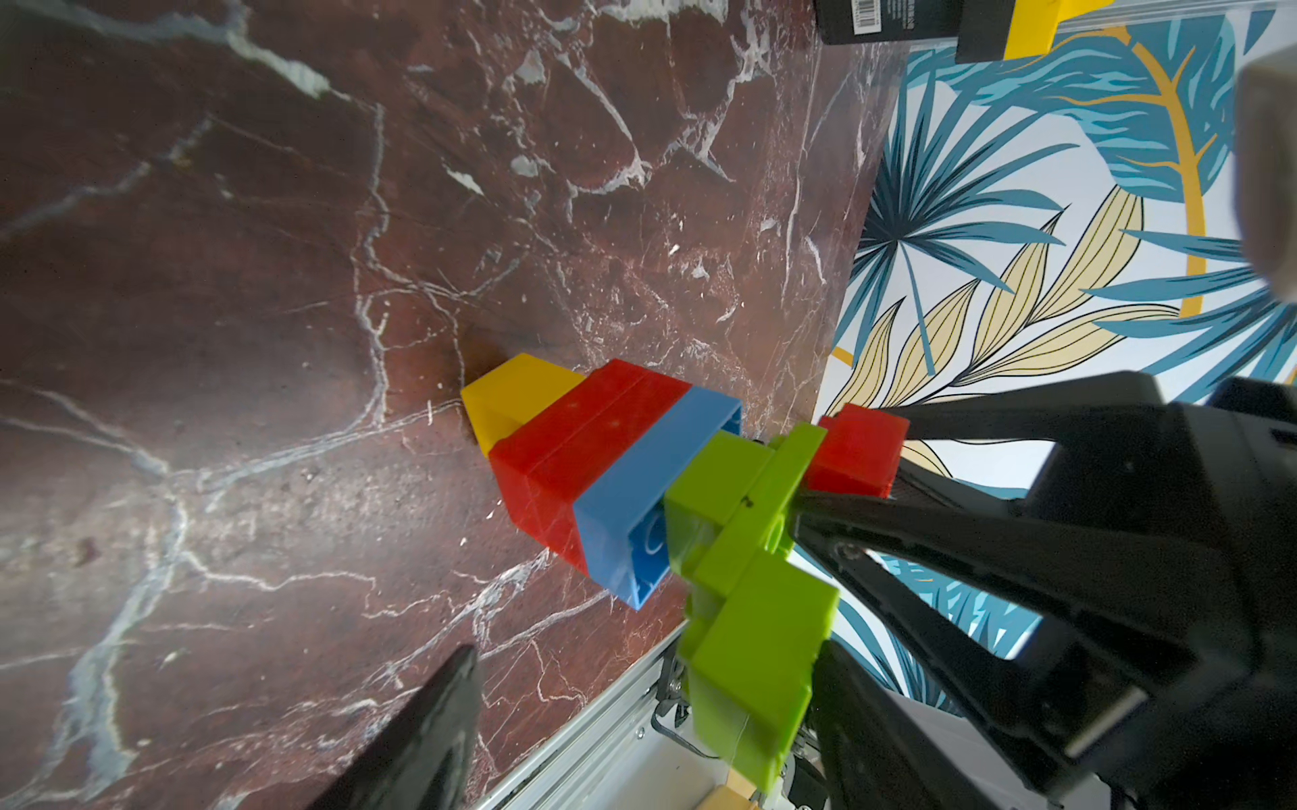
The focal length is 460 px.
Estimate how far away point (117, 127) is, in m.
0.096
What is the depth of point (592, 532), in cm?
12.5
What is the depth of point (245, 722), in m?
0.146
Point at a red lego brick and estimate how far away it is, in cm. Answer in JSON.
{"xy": [858, 457], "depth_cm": 13.5}
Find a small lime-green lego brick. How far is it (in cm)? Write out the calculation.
Pixel: (704, 496)
Edges: (668, 548), (745, 439)
Apparent size = sqrt((745 - 668)**2 + (548 - 439)**2) = 133 px
Real size ~ 3.7 cm
Distance from the camera = focal length * real size / apparent size = 460 * 3.7 / 133 = 12.8 cm
